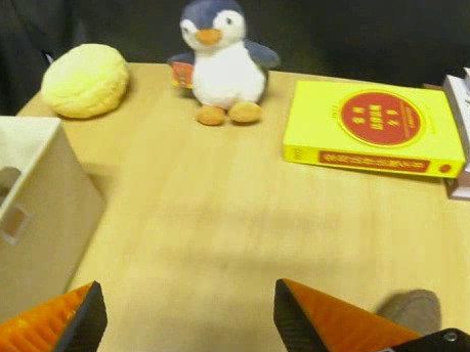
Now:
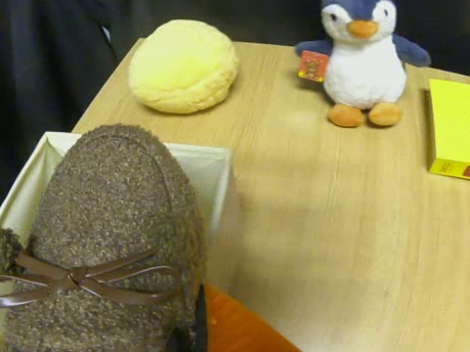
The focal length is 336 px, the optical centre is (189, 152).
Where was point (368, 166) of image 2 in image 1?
[224, 157]
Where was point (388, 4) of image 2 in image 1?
[233, 14]
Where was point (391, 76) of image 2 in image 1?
[245, 76]
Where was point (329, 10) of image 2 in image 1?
[183, 24]
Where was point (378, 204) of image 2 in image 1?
[225, 188]
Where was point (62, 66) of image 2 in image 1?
[11, 86]
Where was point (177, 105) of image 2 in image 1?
[73, 110]
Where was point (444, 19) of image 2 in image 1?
[329, 28]
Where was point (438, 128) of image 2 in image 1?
[291, 120]
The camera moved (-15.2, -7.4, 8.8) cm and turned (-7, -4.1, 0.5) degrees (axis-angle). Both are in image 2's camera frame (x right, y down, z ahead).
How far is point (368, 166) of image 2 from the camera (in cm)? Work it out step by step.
Match in image 1: (224, 157)
Lens distortion: too large to triangulate
Depth ≈ 40.4 cm
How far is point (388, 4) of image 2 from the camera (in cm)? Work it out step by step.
Match in image 1: (233, 14)
Lens distortion: too large to triangulate
Depth ≈ 32.5 cm
